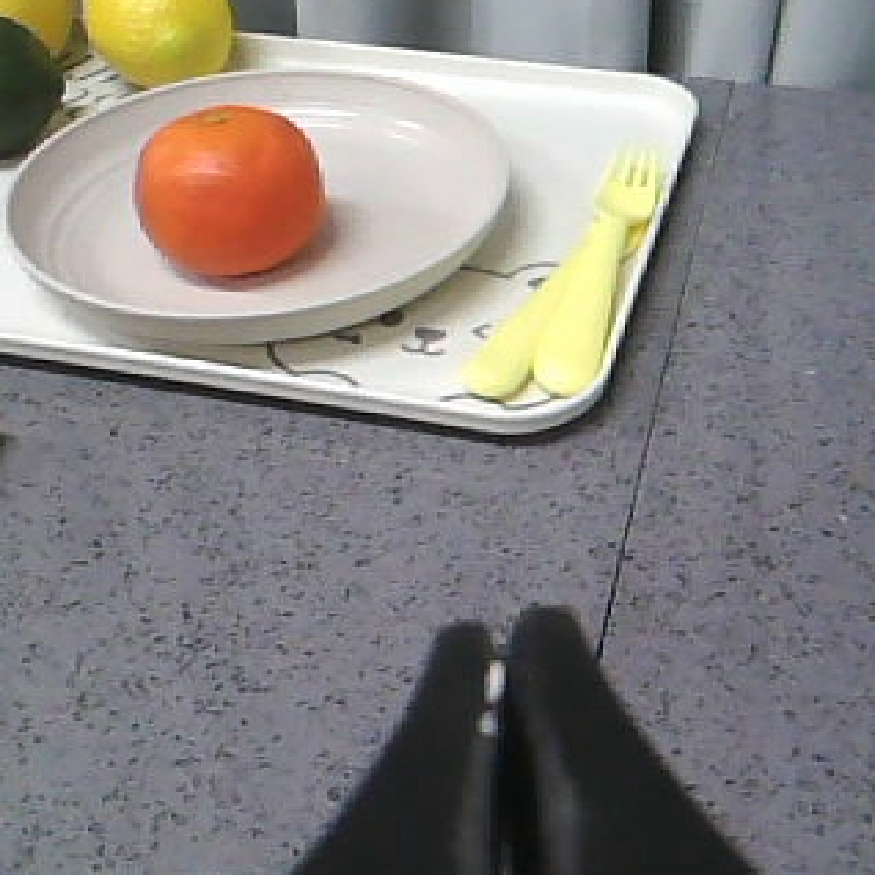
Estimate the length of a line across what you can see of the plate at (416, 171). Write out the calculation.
True size ≈ 19.4 cm
Edges: (6, 226), (508, 186)
Size in the image = sqrt((508 - 6)^2 + (226 - 186)^2) = 504 px
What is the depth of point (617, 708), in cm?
9.6
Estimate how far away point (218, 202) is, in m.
0.487
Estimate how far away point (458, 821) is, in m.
0.081
